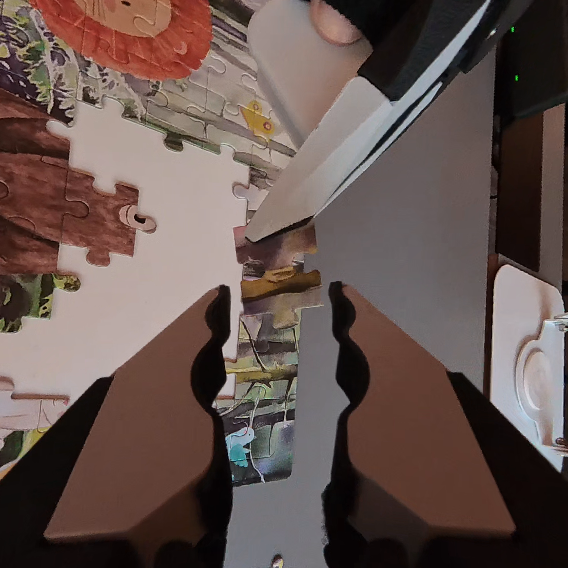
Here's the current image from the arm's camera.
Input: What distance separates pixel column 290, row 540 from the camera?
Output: 23.6 cm.
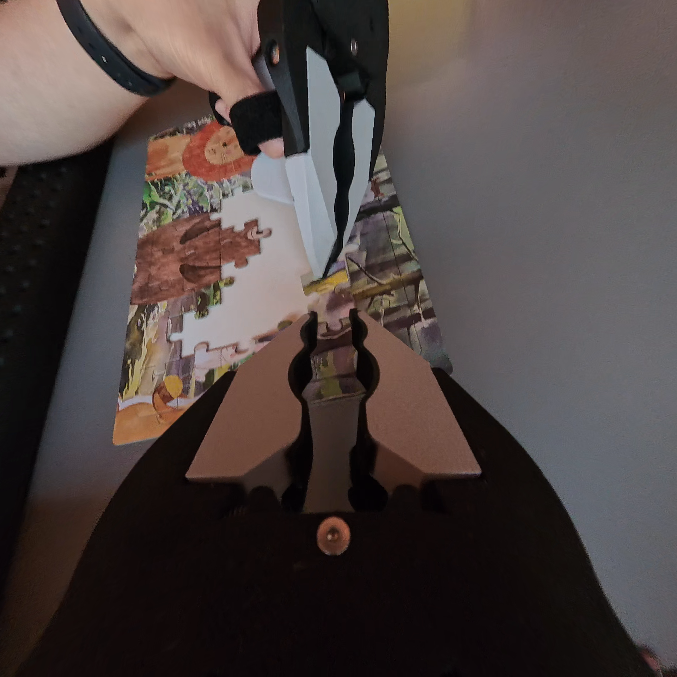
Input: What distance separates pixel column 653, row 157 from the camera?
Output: 17.2 cm.
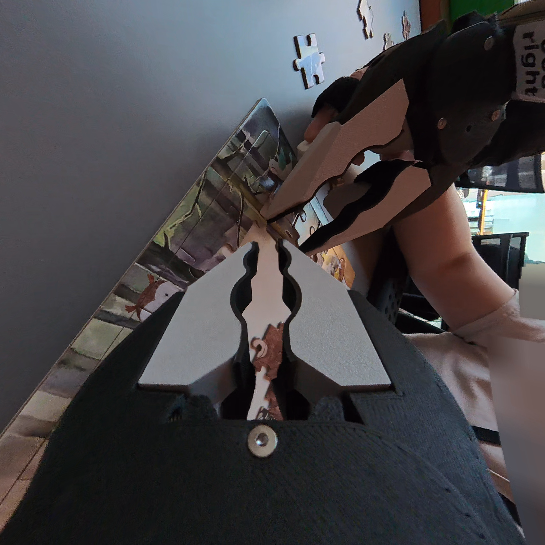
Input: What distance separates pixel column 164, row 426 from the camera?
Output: 5.3 cm.
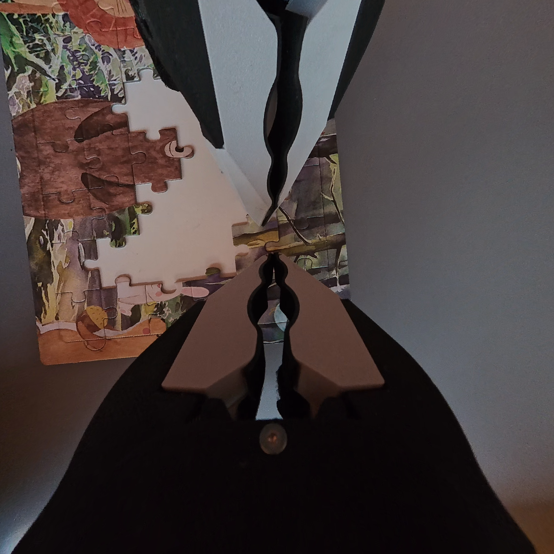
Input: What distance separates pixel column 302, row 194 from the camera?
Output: 15.6 cm.
